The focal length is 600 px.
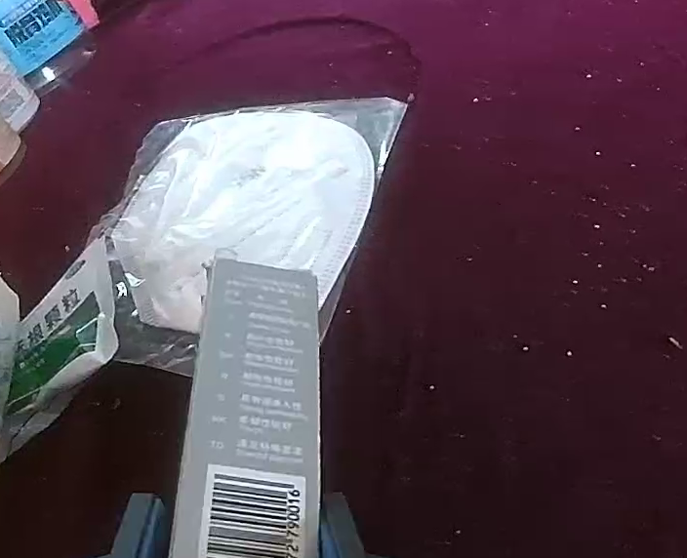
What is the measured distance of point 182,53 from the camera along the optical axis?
1.262 ft

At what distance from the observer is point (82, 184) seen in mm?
303

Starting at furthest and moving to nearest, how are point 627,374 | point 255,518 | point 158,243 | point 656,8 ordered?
point 656,8 → point 158,243 → point 627,374 → point 255,518

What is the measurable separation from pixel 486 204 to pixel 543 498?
0.10m

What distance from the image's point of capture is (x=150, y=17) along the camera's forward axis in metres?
0.49

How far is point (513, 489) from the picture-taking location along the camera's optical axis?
125 millimetres

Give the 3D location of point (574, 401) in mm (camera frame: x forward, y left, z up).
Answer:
(135, -56, -27)

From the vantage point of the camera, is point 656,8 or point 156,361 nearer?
point 156,361

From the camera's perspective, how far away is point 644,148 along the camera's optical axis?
7.24 inches

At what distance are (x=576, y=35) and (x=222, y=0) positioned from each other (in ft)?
0.99

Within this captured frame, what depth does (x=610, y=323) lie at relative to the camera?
0.478 feet

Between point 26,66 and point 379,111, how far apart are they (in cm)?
36.7

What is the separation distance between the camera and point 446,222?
0.622 ft

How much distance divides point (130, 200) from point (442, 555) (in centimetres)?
20.6

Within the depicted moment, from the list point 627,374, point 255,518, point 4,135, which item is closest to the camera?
point 255,518

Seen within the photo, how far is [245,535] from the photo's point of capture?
0.329ft

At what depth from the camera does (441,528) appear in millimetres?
124

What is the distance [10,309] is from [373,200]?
0.413 ft

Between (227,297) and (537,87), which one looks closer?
(227,297)

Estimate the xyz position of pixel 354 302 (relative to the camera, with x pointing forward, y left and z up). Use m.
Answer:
(0.178, -0.003, -0.007)

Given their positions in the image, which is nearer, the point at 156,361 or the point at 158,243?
the point at 156,361

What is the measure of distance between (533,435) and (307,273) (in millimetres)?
69

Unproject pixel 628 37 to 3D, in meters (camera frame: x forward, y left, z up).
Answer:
(0.231, -0.130, 0.109)
